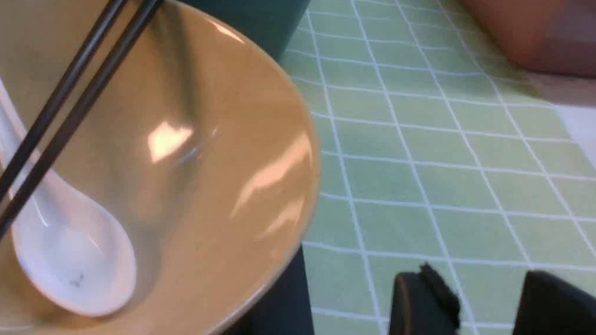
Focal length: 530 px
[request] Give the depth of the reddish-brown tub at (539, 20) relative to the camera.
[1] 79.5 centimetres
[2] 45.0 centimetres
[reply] 2
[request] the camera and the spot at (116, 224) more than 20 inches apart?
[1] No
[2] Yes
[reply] 1
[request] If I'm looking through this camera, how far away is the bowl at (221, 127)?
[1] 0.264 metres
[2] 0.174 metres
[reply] 1
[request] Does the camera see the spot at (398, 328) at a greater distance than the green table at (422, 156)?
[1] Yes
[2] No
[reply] 2
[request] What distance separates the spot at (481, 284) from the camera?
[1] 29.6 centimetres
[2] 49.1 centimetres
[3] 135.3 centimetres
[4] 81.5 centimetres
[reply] 1
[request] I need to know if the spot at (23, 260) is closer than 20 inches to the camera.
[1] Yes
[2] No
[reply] 1
